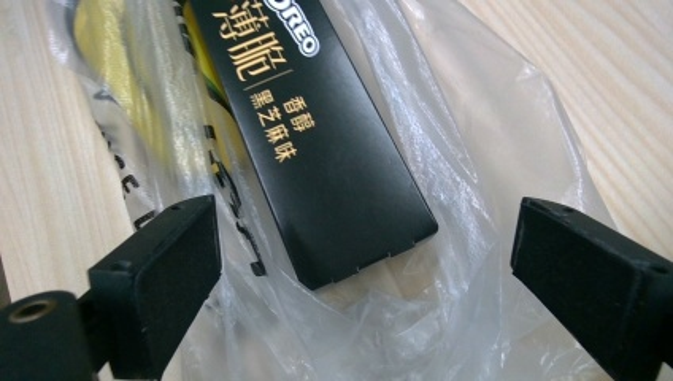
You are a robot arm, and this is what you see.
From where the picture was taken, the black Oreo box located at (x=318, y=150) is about 13.6 centimetres away.
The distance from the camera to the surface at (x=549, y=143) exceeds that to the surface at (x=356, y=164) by 4.7 centimetres.
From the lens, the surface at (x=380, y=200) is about 13.2 centimetres away.
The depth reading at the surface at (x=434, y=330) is 16.2 centimetres.
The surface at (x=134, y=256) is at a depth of 6.4 centimetres.
